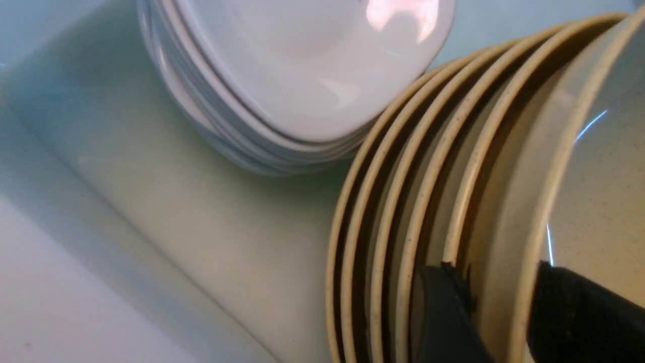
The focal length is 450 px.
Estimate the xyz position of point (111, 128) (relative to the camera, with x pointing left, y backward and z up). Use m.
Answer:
(0.103, -0.222, 0.029)

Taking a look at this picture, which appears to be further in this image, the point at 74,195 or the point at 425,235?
the point at 74,195

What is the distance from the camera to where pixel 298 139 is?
0.567 feet

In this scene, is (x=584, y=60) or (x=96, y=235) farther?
(x=96, y=235)

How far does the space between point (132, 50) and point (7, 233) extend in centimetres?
10.2

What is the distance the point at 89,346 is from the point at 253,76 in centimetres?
15.1

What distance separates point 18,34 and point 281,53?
0.407ft

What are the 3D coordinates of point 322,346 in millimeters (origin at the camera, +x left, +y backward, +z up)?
(1, -275, -96)

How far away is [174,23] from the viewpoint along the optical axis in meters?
0.148

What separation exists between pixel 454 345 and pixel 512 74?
94mm

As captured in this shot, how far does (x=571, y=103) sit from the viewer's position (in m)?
0.112

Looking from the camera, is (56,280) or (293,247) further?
(293,247)

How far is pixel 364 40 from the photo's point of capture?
0.651ft

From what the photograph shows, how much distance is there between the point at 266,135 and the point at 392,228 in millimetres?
57

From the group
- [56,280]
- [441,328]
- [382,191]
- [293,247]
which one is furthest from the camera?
[293,247]

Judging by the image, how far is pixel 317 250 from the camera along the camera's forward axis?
275 millimetres

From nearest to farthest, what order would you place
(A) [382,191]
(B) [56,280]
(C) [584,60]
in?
(C) [584,60] → (A) [382,191] → (B) [56,280]

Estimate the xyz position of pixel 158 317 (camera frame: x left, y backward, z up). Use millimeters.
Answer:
(84, -231, -66)

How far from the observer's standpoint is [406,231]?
14.5cm

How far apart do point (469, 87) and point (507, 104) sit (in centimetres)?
3.3

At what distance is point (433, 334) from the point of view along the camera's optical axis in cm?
8.7

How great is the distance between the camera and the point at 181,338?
237mm

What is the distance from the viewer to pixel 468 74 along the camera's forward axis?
0.519 ft
